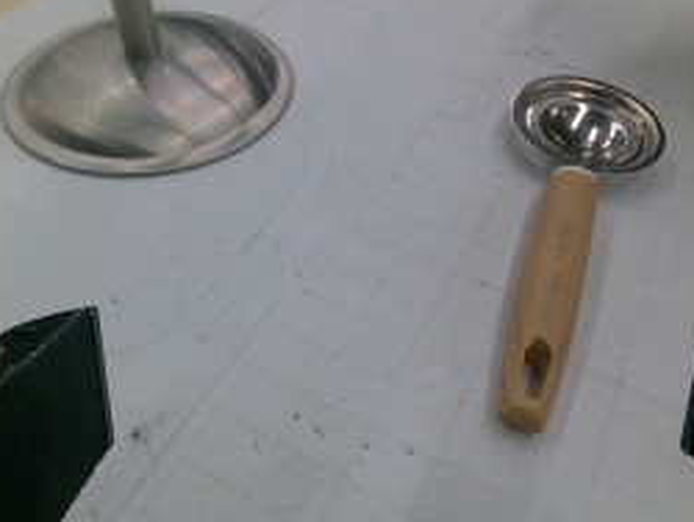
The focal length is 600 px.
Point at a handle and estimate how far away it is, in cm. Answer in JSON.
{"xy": [545, 306], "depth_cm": 21.6}
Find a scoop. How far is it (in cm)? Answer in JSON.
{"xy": [584, 120], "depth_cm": 30.1}
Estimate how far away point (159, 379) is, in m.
0.210
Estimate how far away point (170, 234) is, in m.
0.253
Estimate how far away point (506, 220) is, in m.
0.268
